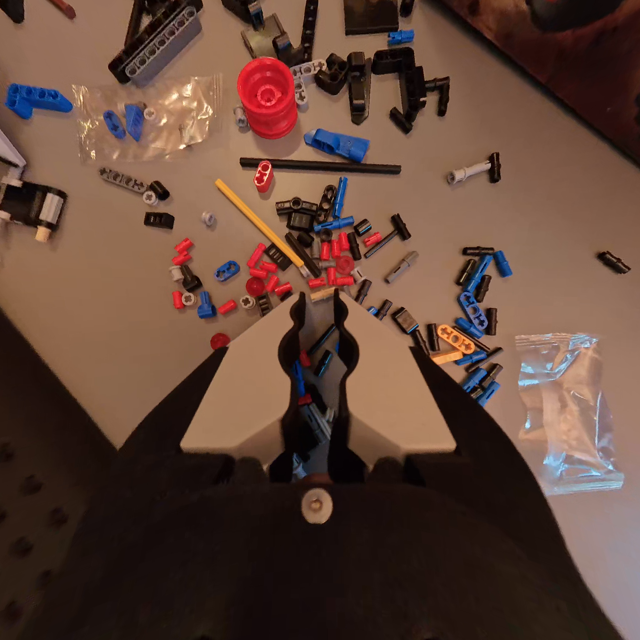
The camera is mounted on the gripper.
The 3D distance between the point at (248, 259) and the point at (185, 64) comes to 5 inches.
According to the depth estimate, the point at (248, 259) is 6 inches from the camera.
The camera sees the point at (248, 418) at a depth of 3 inches.
